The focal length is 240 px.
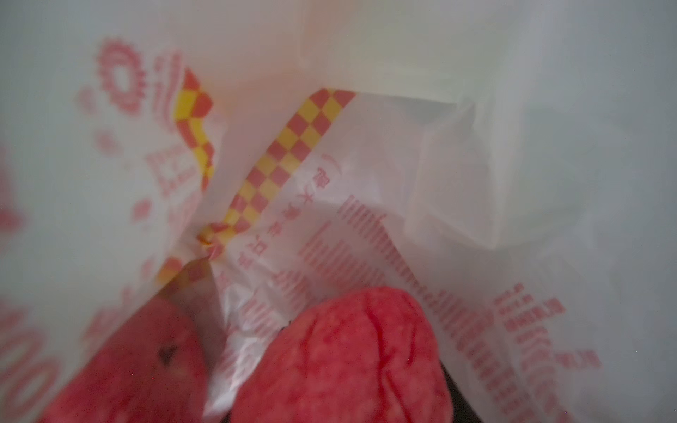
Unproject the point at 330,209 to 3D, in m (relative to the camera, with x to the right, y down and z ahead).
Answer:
(-0.005, 0.000, 0.110)

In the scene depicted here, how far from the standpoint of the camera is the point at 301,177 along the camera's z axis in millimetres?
110

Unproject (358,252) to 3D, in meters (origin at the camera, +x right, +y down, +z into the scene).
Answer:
(0.008, 0.019, 0.108)

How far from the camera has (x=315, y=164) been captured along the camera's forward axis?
11.1 centimetres

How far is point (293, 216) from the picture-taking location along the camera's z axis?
111 millimetres

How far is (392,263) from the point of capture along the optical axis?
0.355 ft

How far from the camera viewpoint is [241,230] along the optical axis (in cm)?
11.2

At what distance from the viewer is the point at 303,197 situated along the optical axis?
0.110 metres

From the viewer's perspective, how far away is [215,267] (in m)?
0.111

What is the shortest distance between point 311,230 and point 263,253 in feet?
0.081

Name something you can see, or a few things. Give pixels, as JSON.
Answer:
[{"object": "red apple", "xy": [340, 358]}]

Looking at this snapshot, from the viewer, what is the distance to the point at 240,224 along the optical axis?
11.2 cm
